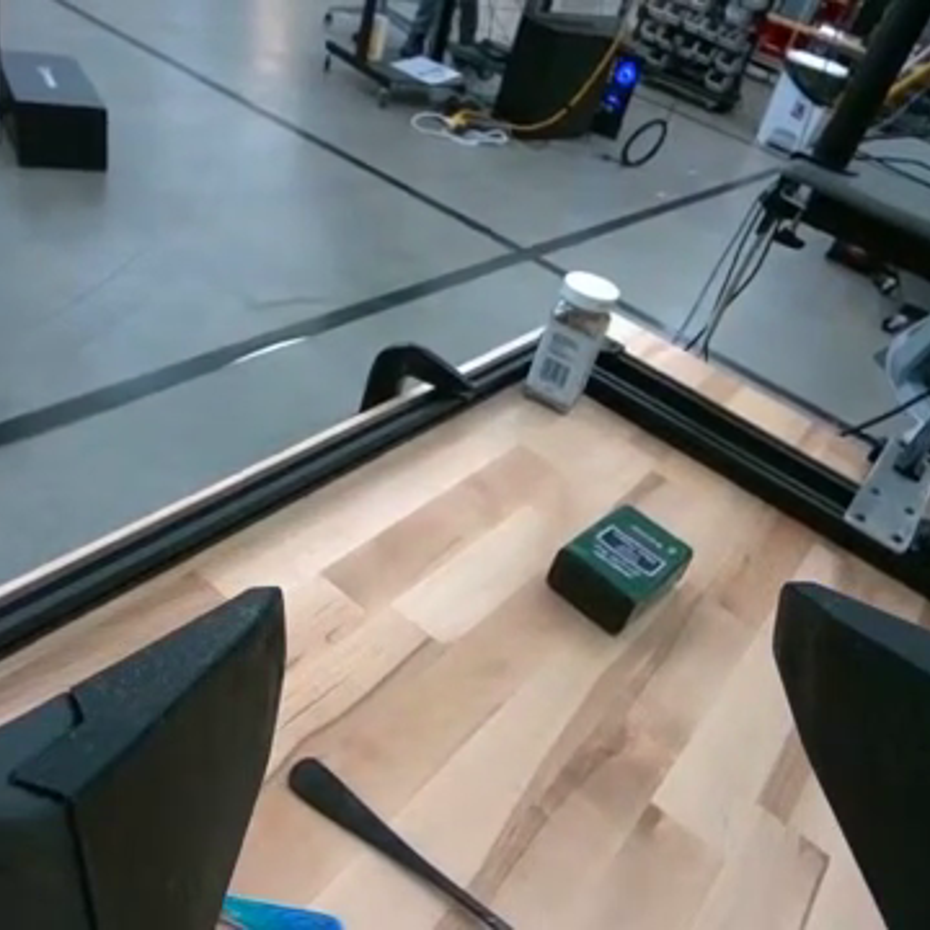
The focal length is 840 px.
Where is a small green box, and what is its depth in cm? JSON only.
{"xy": [618, 567], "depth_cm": 51.3}
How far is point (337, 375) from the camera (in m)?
2.272
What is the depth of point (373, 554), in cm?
51.4
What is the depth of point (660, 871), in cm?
39.3
